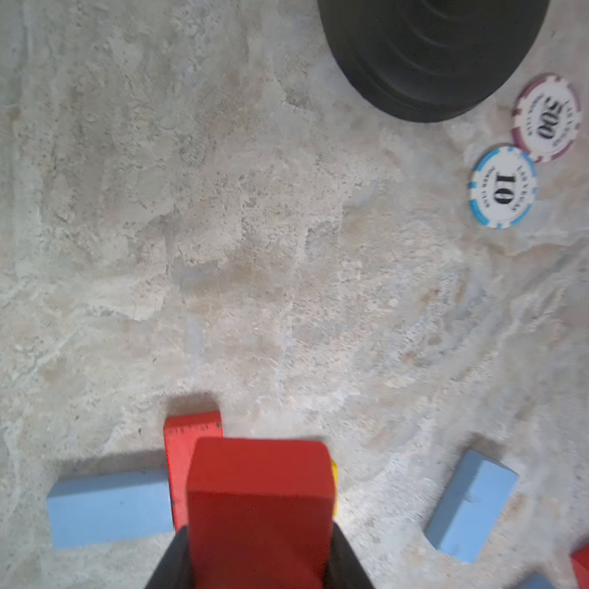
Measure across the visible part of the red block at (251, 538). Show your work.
Actual size ≈ 2.9 cm
Opposite edges: (189, 538), (330, 538)
Apparent size = 330 - 189 = 141 px
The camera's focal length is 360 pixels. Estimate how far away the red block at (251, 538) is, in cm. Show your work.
Depth = focal length × actual size / apparent size = 360 × 2.9 / 141 = 7.4 cm
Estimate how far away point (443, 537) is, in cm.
21.5
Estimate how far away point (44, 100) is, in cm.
15.6
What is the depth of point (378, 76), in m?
0.165
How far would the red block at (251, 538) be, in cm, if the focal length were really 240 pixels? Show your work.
Depth = focal length × actual size / apparent size = 240 × 2.9 / 141 = 4.9 cm
